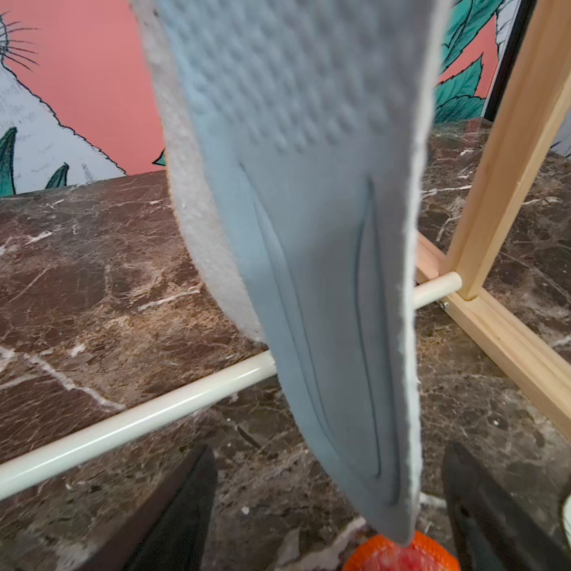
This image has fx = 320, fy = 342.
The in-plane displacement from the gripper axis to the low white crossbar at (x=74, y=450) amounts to 11 cm left and 4 cm down.
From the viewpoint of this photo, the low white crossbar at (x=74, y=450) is 14 cm away.
